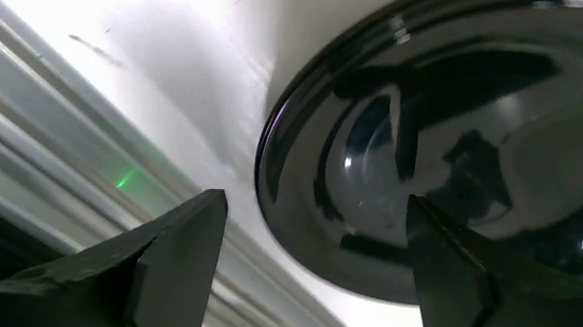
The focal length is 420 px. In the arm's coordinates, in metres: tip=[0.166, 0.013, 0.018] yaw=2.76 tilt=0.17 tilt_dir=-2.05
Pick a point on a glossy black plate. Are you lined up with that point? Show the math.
Glossy black plate: at (503, 93)
Spot straight below the gripper: (313, 195)
Gap right in the picture ≈ 0.059 m
Gap up in the picture ≈ 0.042 m
Picture right, in the arm's axes = (cos(yaw), sin(yaw)) = (cos(2.76), sin(2.76)) = (-0.928, 0.372)
Picture up, in the arm's axes = (-sin(yaw), cos(yaw)) = (-0.372, -0.928)
Move = gap right × picture right + gap up × picture up = 0.059 × (-0.928, 0.372) + 0.042 × (-0.372, -0.928) = (-0.070, -0.017) m
Goal = tip + move = (0.166, 0.013) + (-0.070, -0.017) = (0.096, -0.004) m
Distance to move = √((-0.070)² + (-0.017)²) = 0.072 m
Lined up (within 0.02 m)? 0.072 ≥ 0.02, so no
